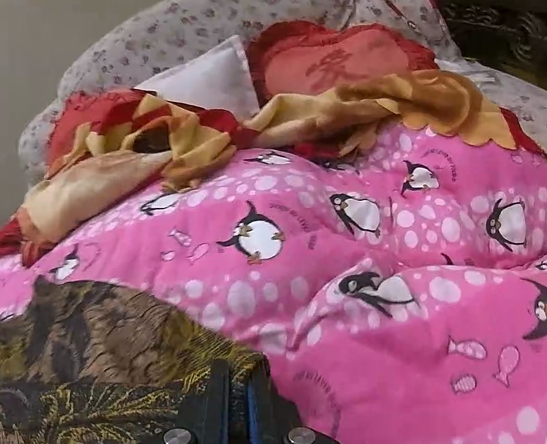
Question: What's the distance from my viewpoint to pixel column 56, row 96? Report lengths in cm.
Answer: Somewhere near 105.8cm.

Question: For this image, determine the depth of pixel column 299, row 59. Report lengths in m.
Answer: Around 0.736m.

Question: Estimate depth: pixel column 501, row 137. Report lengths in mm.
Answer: 283mm, roughly.

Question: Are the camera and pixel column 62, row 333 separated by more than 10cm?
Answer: yep

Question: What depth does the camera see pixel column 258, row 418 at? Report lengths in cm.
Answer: 7.9cm from the camera.

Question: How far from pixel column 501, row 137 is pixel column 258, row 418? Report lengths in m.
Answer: Straight line: 0.344m.

